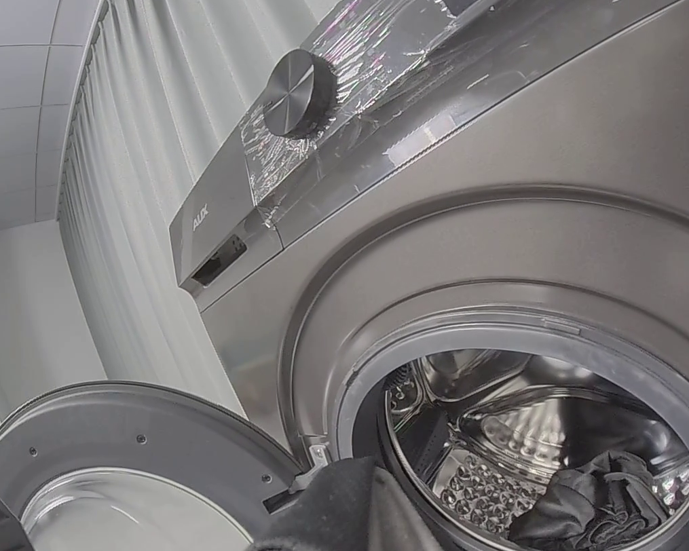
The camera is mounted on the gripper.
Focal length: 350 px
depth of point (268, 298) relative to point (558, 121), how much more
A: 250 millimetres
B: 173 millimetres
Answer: B: 173 millimetres
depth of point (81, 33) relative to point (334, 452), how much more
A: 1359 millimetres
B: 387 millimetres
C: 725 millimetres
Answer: A: 1359 millimetres
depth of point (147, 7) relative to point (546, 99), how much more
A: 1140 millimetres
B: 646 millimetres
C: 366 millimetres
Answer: A: 1140 millimetres
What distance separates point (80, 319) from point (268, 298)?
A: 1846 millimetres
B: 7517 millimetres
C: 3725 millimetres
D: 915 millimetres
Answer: C: 3725 millimetres
